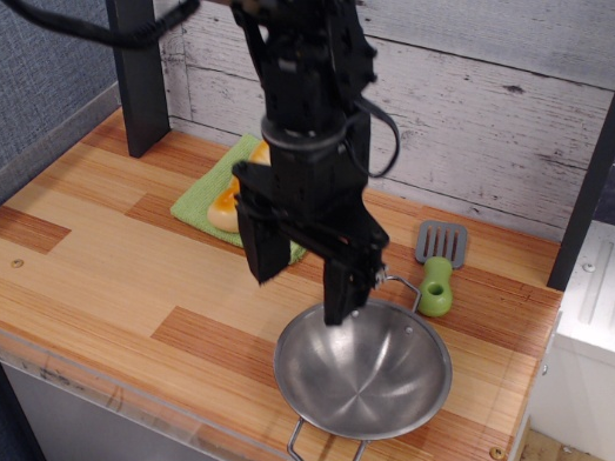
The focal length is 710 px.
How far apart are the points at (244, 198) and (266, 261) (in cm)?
4.1
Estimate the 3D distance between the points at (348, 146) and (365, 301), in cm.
8.8
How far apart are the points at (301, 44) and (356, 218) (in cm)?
8.6
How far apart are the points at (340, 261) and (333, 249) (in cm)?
1.4
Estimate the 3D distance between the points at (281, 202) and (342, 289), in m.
0.054
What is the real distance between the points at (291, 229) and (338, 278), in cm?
4.2
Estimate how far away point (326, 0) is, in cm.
27.8
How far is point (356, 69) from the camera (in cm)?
31.8
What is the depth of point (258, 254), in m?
0.401
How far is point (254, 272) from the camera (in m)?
0.411
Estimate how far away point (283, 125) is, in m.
0.327
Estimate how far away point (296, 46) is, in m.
0.315
